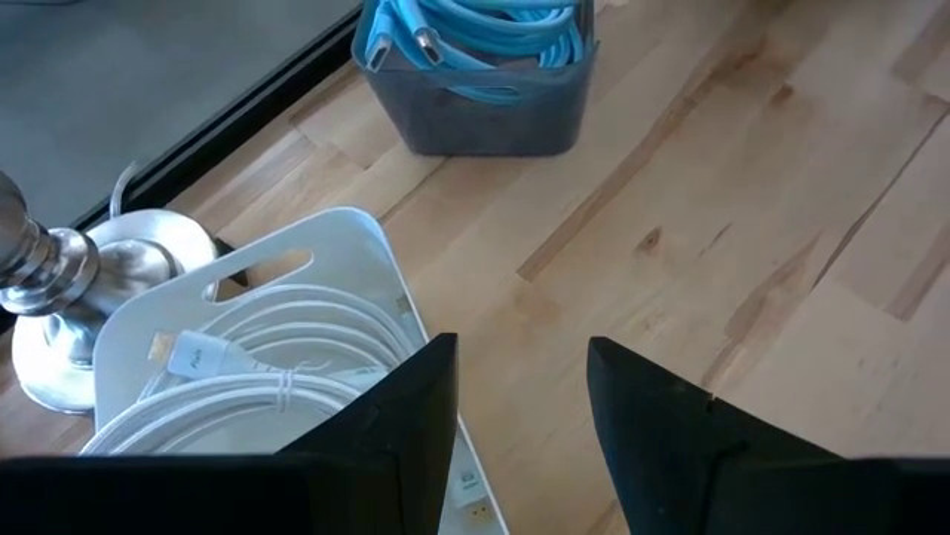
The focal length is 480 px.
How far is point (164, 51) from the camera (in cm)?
180.7
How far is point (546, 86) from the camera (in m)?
0.266
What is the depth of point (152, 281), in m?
0.267
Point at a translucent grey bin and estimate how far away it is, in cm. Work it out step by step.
Pixel: (450, 125)
Opposite edges: (367, 78), (590, 78)
Size in pixels = 590 - 367 = 223 px
Actual size ≈ 12.7 cm
Distance from the camera = focal length · actual size / size in pixels = 480 · 12.7 / 223 = 27.3 cm
